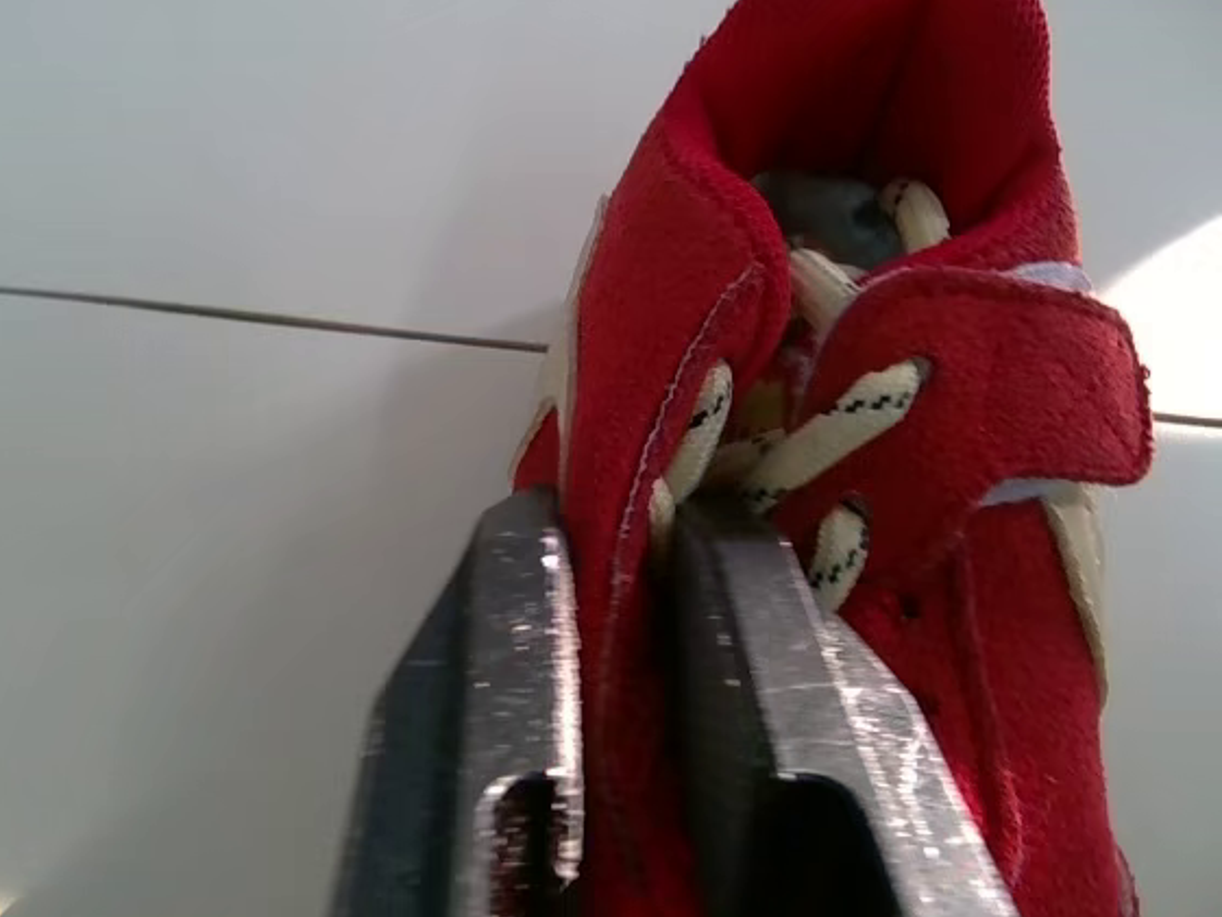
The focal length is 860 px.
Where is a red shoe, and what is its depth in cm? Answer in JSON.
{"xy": [885, 57], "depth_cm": 10.3}
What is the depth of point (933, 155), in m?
0.108
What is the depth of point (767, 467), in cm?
8.9
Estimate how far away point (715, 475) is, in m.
0.092
